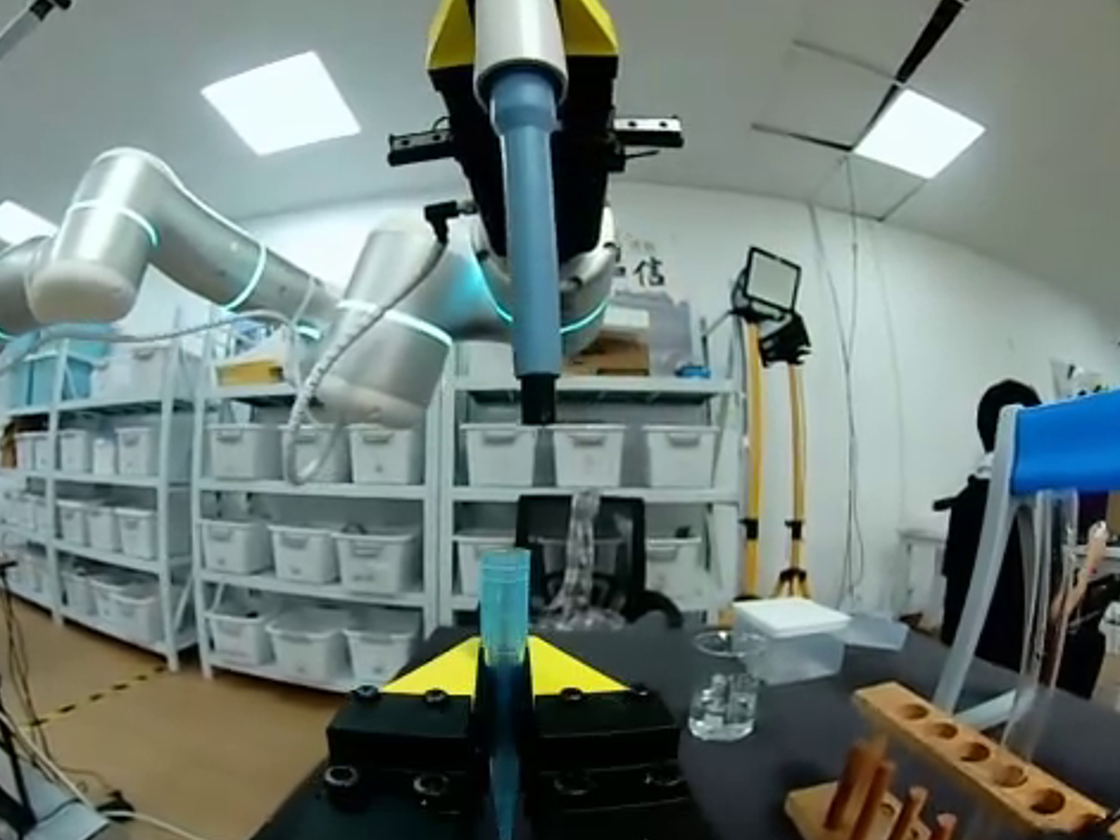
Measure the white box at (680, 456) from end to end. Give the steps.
Physical span ≈ 22.3 cm
Opposite edges: (680, 427), (680, 486)
Apparent span = 486 - 427 = 59 px
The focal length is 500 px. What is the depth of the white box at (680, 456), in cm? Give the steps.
Depth = focal length · physical span / apparent span = 500 · 22.3 / 59 = 189.0 cm
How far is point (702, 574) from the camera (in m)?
2.080
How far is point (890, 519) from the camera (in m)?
2.128
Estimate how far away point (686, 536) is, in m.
1.848
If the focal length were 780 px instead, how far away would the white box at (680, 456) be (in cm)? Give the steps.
Depth = focal length · physical span / apparent span = 780 · 22.3 / 59 = 294.8 cm
